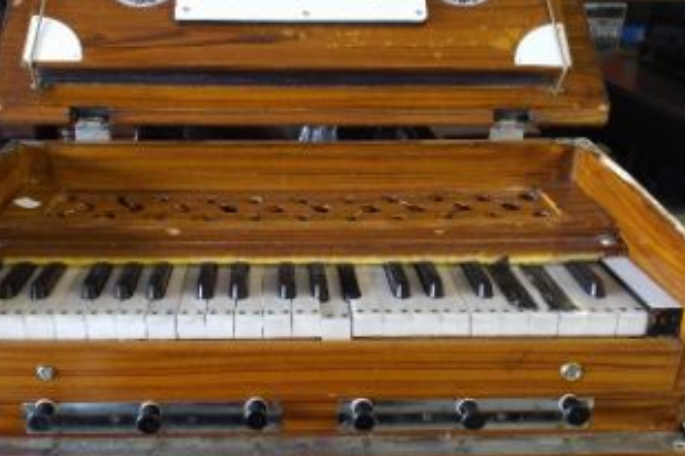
less depth (the keyboard vs the harmonium lid)	the keyboard
sensor-to-white keyboard key near 251,308 distance	899 millimetres
range the keyboard near 300,297 to the white keyboard key near 251,308	41 millimetres
the point at 165,430 depth (from camera)	920 millimetres
straight-line distance the harmonium lid near 295,18 to the point at 555,109	253 millimetres
farther item, the point at 555,109 vs the point at 116,366	the point at 555,109
3D dist the point at 116,366 to the point at 162,98	301 millimetres
